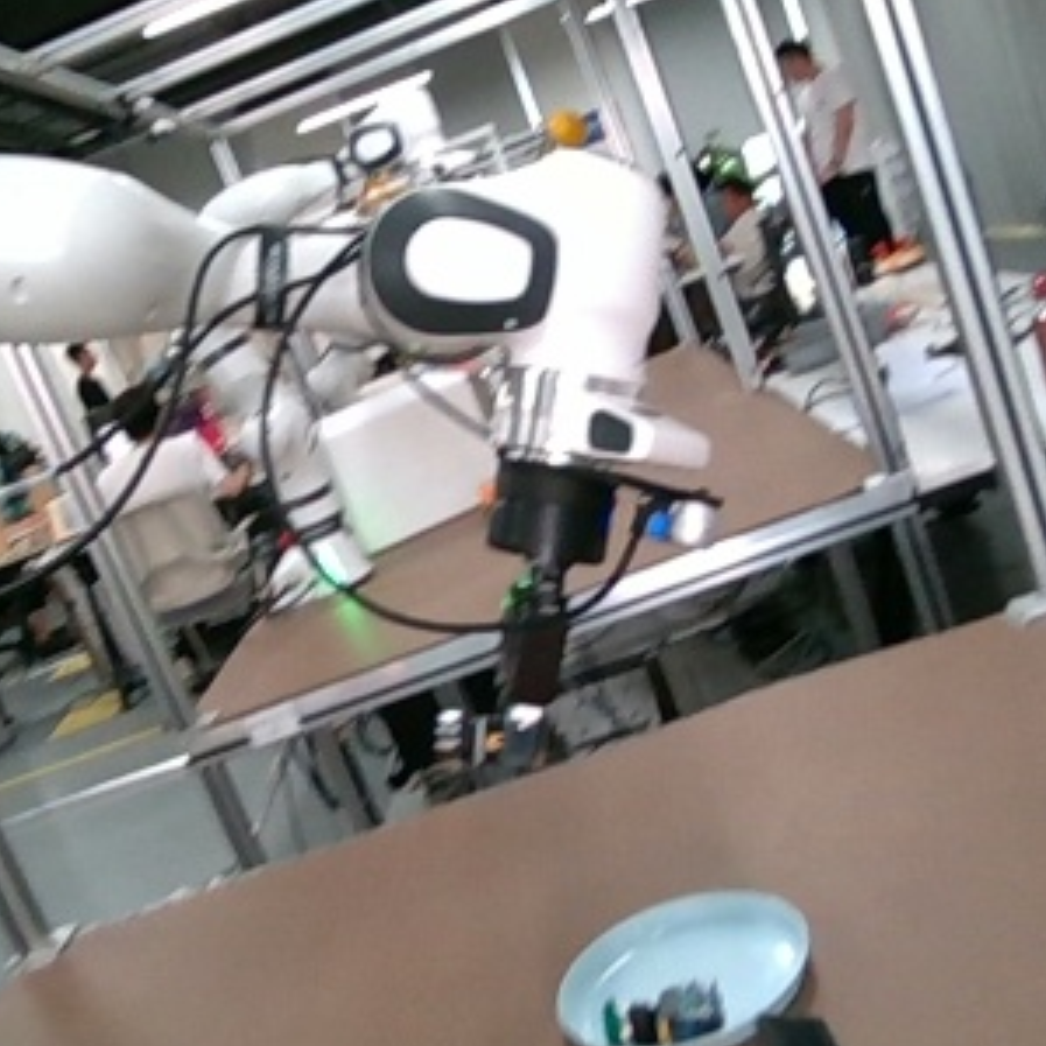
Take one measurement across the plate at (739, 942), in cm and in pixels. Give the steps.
Real span ≈ 18.3 cm
Edges: (560, 1022), (805, 940)
Apparent span = √((805 - 560)² + (1022 - 940)²) = 258 px
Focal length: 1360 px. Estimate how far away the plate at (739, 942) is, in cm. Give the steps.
Depth = focal length · real span / apparent span = 1360 · 18.3 / 258 = 96.5 cm
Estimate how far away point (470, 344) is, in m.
0.748
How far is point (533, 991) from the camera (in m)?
1.037
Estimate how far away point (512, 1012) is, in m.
1.020
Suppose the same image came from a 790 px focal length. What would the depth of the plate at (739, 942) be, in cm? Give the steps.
Depth = focal length · real span / apparent span = 790 · 18.3 / 258 = 56.0 cm
